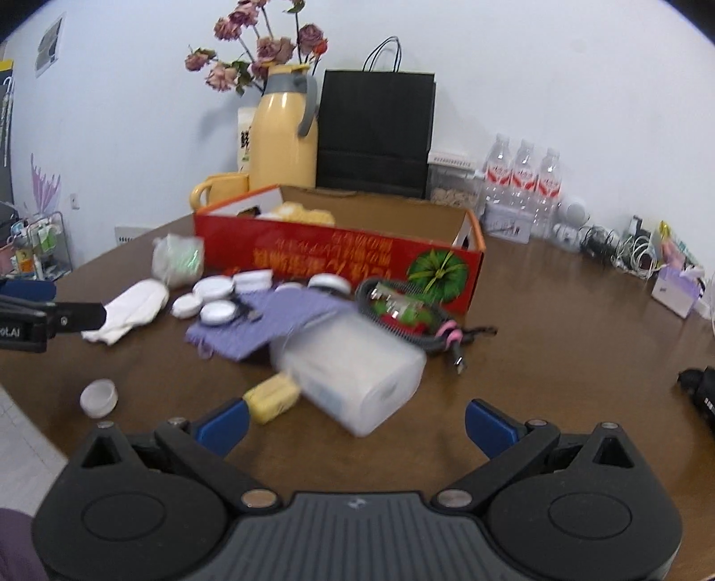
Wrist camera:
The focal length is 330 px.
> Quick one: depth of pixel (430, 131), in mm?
593
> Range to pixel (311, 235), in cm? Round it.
32
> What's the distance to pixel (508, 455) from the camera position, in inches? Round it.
3
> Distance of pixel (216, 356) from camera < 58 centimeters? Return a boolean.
true
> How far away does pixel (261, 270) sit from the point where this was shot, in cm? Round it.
36
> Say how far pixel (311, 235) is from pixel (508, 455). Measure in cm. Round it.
29
